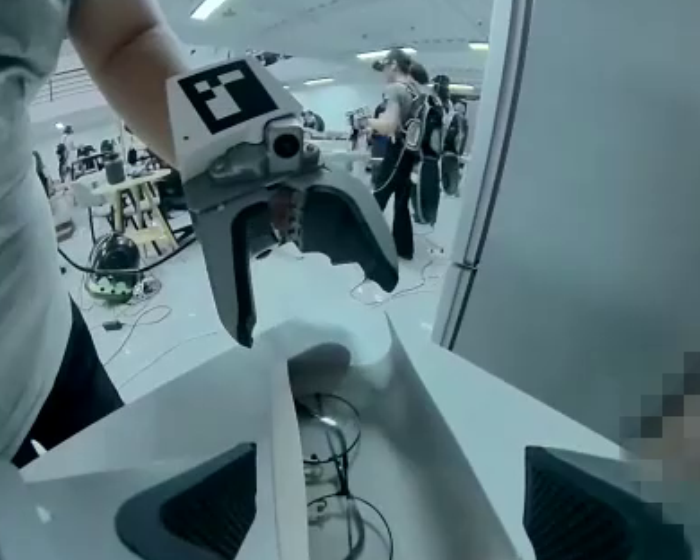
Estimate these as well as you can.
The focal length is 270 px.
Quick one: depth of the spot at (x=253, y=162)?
About 0.180m.
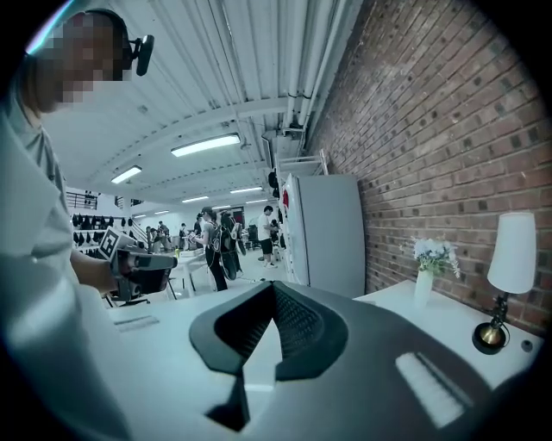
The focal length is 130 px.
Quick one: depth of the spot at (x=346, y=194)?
About 0.929m.
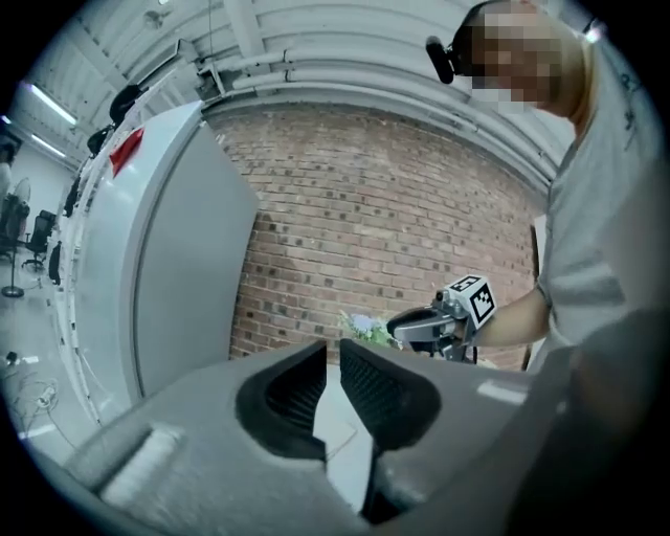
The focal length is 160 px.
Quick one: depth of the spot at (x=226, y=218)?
About 0.527m.
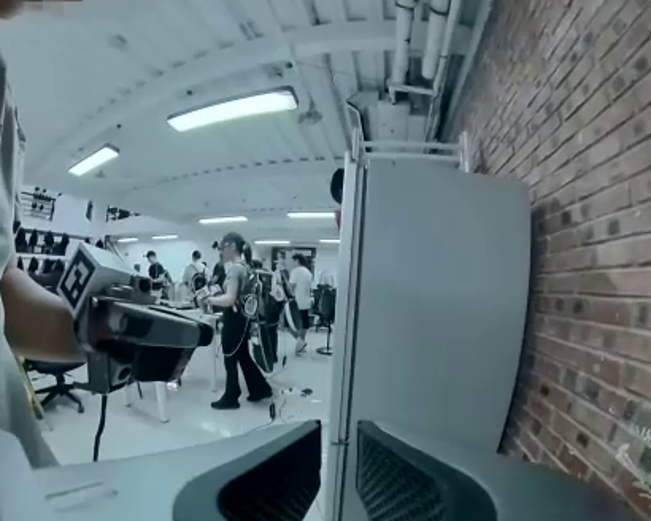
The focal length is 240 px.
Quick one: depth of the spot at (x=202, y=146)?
About 3.114m.
